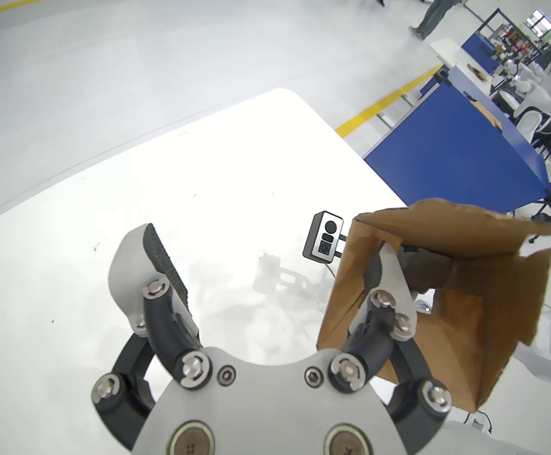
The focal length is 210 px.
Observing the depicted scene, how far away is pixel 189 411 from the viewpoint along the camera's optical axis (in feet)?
0.163

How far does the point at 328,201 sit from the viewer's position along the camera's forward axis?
0.476 metres

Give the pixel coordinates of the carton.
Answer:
[473, 301]

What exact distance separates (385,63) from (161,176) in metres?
3.318

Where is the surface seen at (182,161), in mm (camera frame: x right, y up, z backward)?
(-170, 140, -403)

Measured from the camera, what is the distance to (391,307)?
0.265 ft

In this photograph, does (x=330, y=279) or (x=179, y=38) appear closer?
(x=330, y=279)

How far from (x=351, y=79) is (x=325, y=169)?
220.6 centimetres

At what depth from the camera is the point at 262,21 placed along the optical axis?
1.995 m

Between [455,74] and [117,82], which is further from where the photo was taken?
[117,82]

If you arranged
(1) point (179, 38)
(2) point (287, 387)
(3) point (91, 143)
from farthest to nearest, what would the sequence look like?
1. (1) point (179, 38)
2. (3) point (91, 143)
3. (2) point (287, 387)

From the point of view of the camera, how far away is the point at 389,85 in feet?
7.398

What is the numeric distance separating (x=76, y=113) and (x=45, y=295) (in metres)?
1.399

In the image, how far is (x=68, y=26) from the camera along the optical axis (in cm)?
131.1

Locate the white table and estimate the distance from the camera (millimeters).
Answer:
(215, 172), 416 millimeters

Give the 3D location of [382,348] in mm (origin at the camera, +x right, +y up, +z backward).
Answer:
(38, -38, -66)

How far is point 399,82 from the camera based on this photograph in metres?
2.352

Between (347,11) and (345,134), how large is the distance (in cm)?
268.3

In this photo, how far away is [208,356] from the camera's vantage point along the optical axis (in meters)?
0.063
